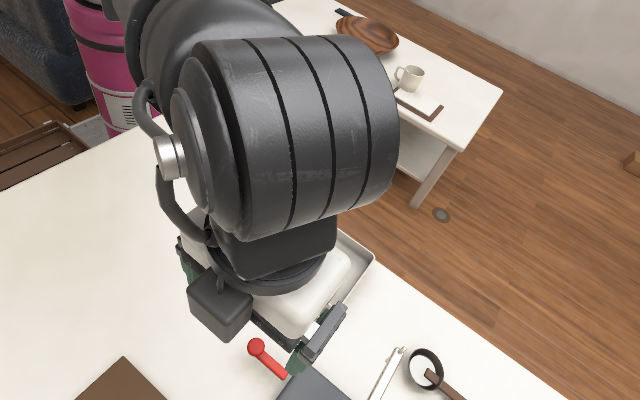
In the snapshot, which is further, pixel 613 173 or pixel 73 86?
pixel 613 173

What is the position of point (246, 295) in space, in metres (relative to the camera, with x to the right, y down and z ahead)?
(-0.040, 0.052, 0.188)

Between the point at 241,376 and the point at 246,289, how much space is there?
329mm

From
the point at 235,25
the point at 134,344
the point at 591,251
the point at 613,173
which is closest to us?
the point at 235,25

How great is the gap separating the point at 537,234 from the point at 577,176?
0.731m

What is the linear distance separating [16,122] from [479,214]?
7.392 feet

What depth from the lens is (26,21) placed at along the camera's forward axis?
1.432m

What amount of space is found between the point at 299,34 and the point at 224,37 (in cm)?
3.6

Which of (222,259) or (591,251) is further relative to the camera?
(591,251)

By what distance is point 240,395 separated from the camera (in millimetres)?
429

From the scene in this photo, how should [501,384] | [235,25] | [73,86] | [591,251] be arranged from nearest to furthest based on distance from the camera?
1. [235,25]
2. [501,384]
3. [73,86]
4. [591,251]

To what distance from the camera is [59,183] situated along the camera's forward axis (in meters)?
0.556

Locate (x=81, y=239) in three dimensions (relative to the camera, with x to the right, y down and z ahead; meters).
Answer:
(-0.350, 0.058, 0.507)

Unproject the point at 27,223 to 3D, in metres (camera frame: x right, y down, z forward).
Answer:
(-0.428, 0.034, 0.505)

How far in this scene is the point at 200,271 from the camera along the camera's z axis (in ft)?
0.731

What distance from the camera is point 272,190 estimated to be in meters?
0.104

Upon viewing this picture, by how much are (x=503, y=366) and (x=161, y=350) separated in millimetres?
491

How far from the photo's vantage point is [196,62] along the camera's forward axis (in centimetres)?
10.7

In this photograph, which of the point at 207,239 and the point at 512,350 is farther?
the point at 512,350

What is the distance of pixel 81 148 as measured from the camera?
3.975 feet

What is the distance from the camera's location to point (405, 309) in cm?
54.8

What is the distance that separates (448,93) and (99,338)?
158.8 centimetres

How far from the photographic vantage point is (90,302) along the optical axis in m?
0.458
